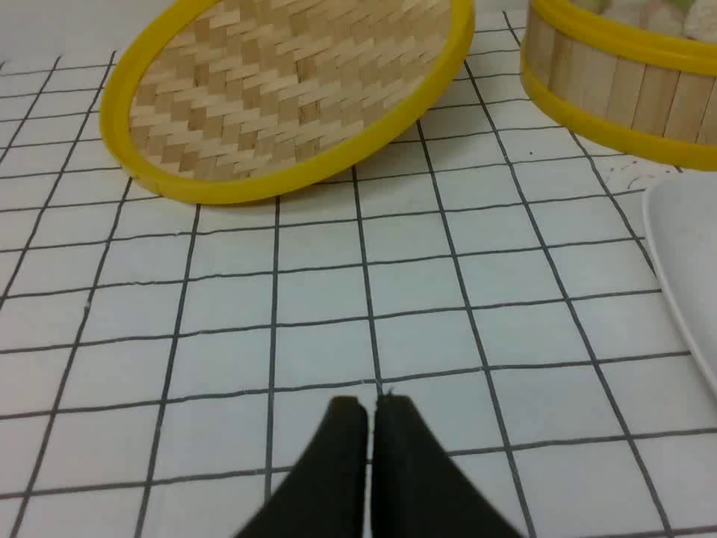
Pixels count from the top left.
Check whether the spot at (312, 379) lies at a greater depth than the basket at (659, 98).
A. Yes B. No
B.
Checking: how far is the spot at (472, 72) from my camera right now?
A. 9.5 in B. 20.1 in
B.
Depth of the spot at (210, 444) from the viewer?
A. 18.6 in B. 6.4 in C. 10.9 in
C.
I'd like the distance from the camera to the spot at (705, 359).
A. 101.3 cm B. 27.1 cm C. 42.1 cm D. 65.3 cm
B.
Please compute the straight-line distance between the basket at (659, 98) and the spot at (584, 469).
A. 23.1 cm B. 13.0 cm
A.
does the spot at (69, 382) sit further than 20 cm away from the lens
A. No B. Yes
B.
